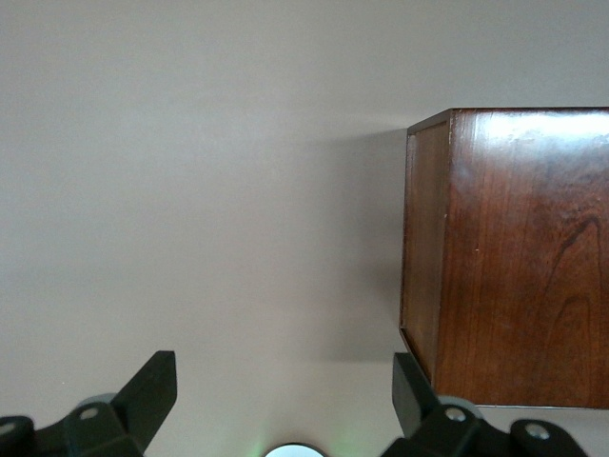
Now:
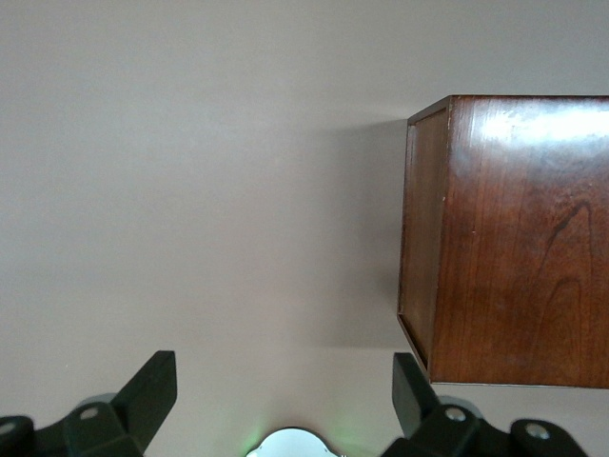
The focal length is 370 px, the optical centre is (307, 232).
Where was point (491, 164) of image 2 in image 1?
[494, 179]
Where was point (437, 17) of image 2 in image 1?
[436, 23]
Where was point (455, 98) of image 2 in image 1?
[456, 112]
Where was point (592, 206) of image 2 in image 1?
[601, 221]
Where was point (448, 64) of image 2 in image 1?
[448, 71]
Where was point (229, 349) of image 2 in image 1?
[228, 365]
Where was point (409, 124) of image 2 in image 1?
[409, 133]
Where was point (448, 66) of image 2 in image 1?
[449, 73]
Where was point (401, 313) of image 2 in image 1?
[403, 327]
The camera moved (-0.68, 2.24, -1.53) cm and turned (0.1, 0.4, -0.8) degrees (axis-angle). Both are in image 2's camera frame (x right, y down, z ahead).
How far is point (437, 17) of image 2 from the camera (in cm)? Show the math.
Same point in image 1: (436, 23)
Lens distortion: small
Corrected for the turn = (436, 23) rotated by (-0.1, -0.4, 0.8) degrees = (436, 26)
Shift in y = 26 − 17 = 9 px, too small to triangulate
Depth by eye ≈ 57.5 cm
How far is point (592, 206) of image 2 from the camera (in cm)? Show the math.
Same point in image 1: (601, 221)
Lens distortion: small
Corrected for the turn = (601, 221) rotated by (-0.1, -0.4, 0.8) degrees = (597, 226)
Shift in y = 226 − 206 = 20 px
Pixels from centre = 226 − 232 = -6 px
Depth = (focal length × move down − pixels from centre × move ahead) ÷ shift = (370 × 2.24 − (-6) × (-1.53)) ÷ 20 = (828.8 − 9.18) ÷ 20 = 819.62 ÷ 20 = 41.0 cm
